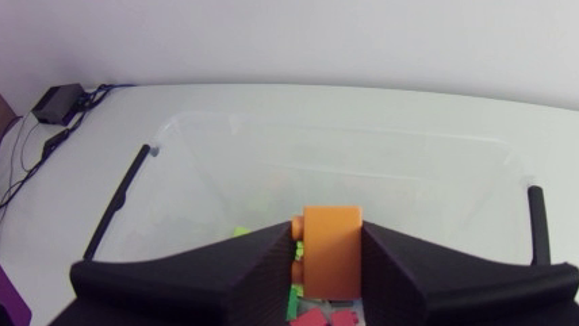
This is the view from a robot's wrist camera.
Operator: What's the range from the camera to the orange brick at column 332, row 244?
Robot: 9.4 centimeters
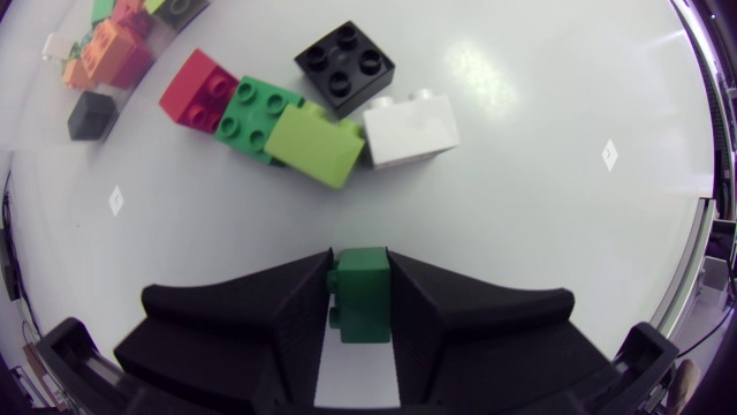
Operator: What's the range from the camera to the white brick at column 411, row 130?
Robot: 8.7 centimeters
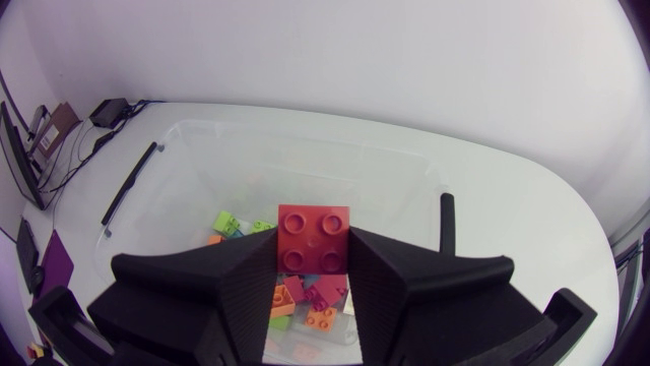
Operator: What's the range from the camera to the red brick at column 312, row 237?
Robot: 9.5 centimeters
